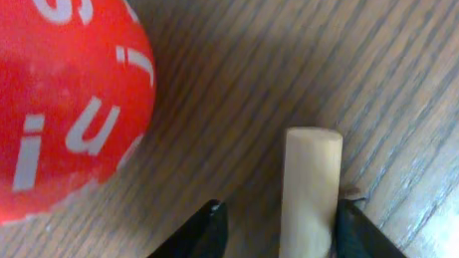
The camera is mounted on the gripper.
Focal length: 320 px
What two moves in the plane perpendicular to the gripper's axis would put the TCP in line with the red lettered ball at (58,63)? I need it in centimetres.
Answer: Shift 3.7 centimetres left and 5.5 centimetres up.
